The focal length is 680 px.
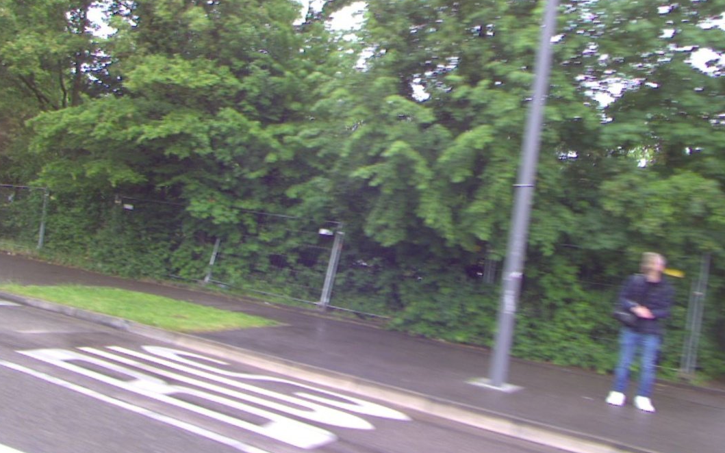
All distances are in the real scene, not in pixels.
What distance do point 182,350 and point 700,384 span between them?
8.13 meters

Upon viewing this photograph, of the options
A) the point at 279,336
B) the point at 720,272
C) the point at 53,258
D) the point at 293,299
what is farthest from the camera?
the point at 53,258

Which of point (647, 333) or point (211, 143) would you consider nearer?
point (647, 333)

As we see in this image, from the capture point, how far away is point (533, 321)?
40.5 ft

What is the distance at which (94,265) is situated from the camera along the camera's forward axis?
18.2m

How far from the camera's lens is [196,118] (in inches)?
611

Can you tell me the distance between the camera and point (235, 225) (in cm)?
1635

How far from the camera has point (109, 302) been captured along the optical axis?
1210 cm

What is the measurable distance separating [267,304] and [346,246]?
98.2 inches

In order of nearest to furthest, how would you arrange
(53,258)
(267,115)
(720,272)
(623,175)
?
(720,272)
(623,175)
(267,115)
(53,258)

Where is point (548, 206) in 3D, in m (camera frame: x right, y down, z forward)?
(3.36, -0.33, 12.48)

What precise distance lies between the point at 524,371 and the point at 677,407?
2204 mm

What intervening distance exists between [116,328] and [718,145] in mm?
9966

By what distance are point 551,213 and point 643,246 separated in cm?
159

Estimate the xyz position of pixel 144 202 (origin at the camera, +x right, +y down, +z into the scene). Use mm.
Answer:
(-6059, -620, 18522)

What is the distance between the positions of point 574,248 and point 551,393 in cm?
420

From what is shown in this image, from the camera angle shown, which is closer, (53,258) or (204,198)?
(204,198)

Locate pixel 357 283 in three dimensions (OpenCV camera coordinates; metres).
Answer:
(-0.12, 1.19, 14.45)

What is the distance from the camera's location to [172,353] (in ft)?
29.2

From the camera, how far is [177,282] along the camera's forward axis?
1707cm

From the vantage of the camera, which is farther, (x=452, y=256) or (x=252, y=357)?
(x=452, y=256)

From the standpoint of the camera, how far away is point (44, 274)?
630 inches

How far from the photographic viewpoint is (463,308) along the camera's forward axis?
13148 mm
